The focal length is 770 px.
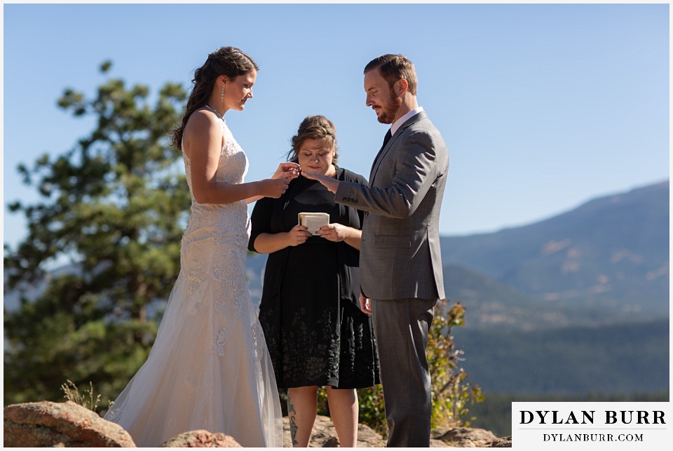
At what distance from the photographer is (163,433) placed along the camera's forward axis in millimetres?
3914

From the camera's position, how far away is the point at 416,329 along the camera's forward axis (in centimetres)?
371

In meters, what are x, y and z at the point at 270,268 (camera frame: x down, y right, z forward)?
(0.25, -0.39, 4.54)

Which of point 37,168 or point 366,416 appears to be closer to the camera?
point 366,416

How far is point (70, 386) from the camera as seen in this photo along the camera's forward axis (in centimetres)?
1513

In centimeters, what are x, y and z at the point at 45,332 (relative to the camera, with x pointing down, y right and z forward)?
(222, -604, 1597)

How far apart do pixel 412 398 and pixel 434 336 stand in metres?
3.19

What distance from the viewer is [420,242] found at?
12.2 feet

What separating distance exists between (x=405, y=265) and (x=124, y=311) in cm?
1469

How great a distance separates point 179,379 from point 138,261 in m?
12.5

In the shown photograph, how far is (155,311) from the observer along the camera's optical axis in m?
17.5

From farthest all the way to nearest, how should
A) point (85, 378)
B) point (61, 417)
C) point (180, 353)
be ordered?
point (85, 378) > point (180, 353) > point (61, 417)

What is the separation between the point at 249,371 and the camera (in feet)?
13.2

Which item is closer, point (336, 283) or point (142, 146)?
point (336, 283)

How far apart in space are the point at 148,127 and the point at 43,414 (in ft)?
51.0

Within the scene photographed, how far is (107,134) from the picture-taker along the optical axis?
18094 millimetres

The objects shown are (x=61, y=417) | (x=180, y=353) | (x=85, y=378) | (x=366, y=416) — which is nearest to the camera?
(x=61, y=417)

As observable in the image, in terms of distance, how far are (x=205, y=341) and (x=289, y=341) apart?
572 mm

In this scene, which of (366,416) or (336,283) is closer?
(336,283)

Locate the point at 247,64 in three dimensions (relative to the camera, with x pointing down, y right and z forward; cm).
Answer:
(-85, -47, 406)

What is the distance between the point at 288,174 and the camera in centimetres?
418

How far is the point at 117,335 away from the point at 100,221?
243cm

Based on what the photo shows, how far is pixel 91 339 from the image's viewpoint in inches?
616
